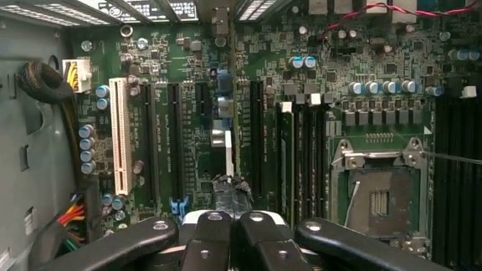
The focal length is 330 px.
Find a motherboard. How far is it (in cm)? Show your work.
Location: (317, 115)
Edge pixels: (79, 106), (435, 132)
Apparent size = √((435 - 79)² + (132 - 106)²) = 357 px
Real size ≈ 27.5 cm
Distance from the camera = focal length · real size / apparent size = 330 · 27.5 / 357 = 25.4 cm
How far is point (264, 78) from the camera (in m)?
0.249
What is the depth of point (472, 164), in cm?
25.5
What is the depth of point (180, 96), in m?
0.244
